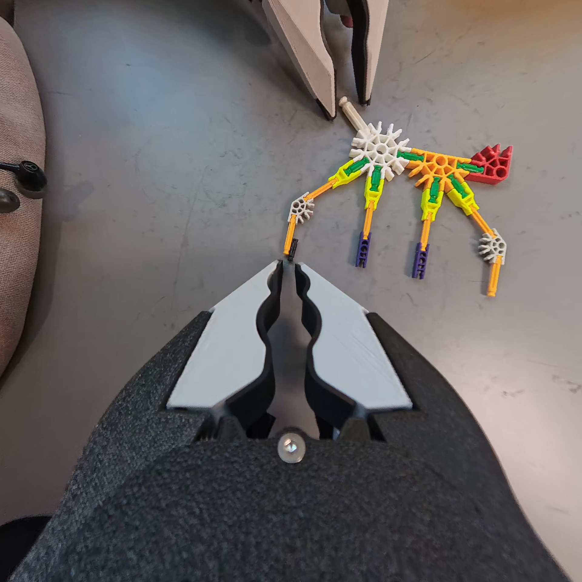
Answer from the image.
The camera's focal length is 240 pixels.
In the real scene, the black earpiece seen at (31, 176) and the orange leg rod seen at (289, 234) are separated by 146 millimetres, point to point.
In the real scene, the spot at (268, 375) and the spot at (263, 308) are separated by 32 millimetres, point to point.
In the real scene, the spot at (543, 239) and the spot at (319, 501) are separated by 205 millimetres, point to point.
